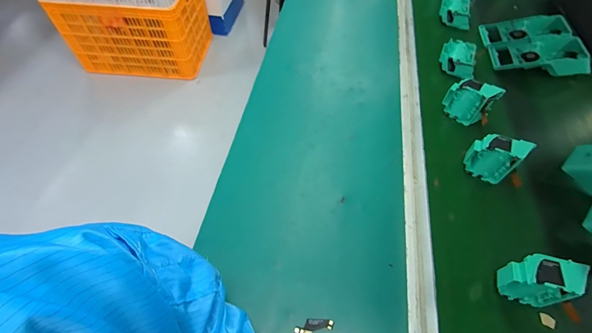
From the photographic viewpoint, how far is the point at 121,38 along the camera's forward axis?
1526 mm

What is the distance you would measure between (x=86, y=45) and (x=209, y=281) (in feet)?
5.876

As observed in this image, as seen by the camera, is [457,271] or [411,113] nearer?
[457,271]

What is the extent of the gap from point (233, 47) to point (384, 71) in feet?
5.009

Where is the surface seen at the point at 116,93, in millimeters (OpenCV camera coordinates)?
(-981, -397, 1678)

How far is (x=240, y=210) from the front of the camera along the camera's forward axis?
1.519 feet

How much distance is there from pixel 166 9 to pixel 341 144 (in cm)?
128.9

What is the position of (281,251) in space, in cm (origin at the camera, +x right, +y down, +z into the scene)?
(-2.0, 12.1, 44.0)

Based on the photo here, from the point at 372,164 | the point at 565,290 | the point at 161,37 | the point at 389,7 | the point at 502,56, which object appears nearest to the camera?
the point at 565,290

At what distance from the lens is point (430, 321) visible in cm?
38.7

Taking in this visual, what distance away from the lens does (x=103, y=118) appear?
1.634 meters

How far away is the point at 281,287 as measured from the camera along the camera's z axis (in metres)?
0.411

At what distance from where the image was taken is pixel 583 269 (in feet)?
1.158

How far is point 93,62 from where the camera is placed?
1666 mm

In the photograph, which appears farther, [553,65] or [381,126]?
[553,65]

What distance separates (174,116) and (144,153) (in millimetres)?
250

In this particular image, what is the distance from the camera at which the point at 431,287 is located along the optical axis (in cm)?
40.9

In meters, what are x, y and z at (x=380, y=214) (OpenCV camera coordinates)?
(0.128, 0.073, 0.466)

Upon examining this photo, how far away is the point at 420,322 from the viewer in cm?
38.4

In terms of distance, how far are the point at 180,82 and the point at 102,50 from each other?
40.9 cm

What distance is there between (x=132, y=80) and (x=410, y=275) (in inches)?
70.42

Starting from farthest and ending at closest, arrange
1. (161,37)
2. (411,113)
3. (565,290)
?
(161,37), (411,113), (565,290)
